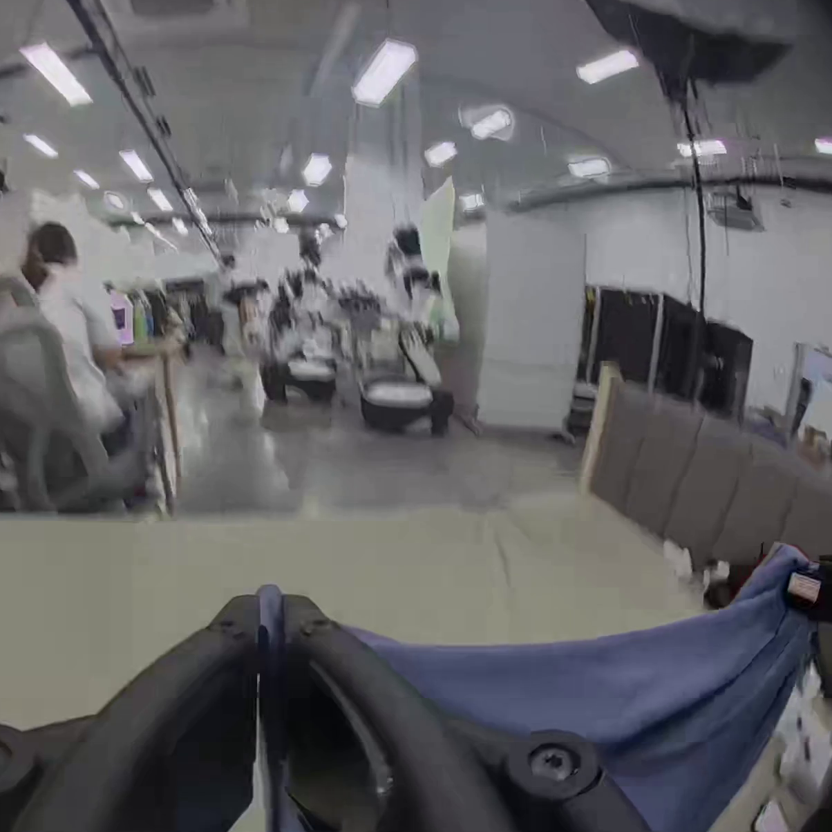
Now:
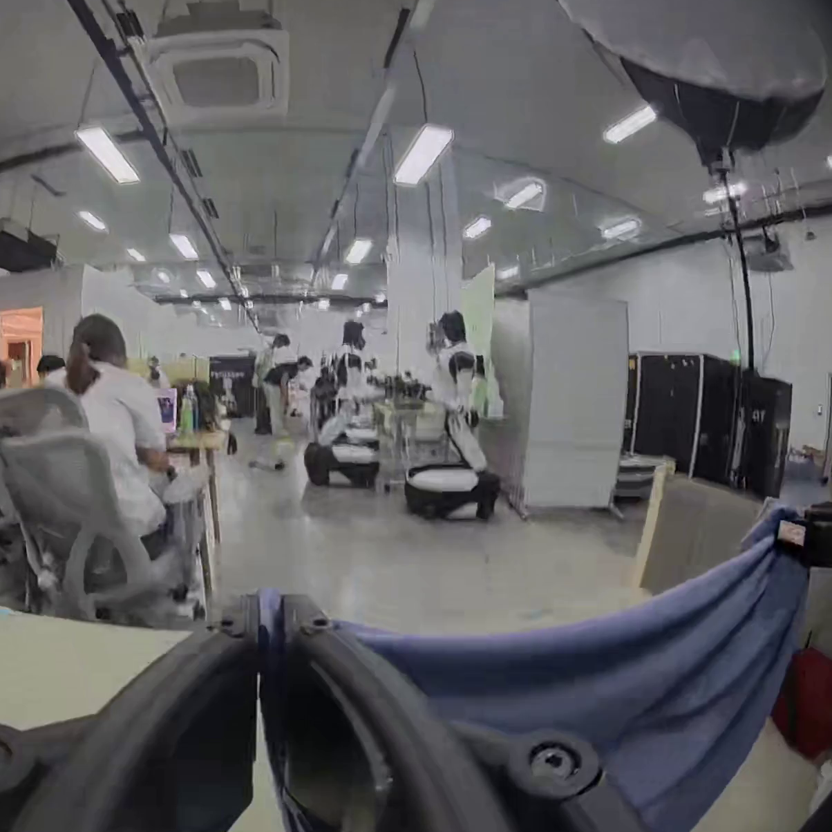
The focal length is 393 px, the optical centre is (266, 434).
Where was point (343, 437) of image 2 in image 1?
[299, 354]
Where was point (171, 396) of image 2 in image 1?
[125, 307]
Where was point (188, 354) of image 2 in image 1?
[143, 277]
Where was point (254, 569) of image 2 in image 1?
[215, 482]
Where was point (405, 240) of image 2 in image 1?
[364, 159]
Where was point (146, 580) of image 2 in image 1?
[106, 479]
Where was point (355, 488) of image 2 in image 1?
[312, 403]
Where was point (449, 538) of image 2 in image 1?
[403, 451]
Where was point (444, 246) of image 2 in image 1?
[405, 165]
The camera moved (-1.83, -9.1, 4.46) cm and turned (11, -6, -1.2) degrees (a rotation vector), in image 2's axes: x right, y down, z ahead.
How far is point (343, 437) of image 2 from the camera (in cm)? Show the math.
Match in image 1: (299, 354)
Lens distortion: small
With the camera's turn undone = (299, 354) rotated by (-11, 6, 1.2) degrees = (341, 431)
Parallax in y = 431 - 437 = -6 px, too small to triangulate
Depth by eye ≈ 378.4 cm
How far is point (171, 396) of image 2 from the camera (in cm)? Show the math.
Match in image 1: (125, 307)
Lens distortion: too large to triangulate
Depth by eye ≈ 179.5 cm
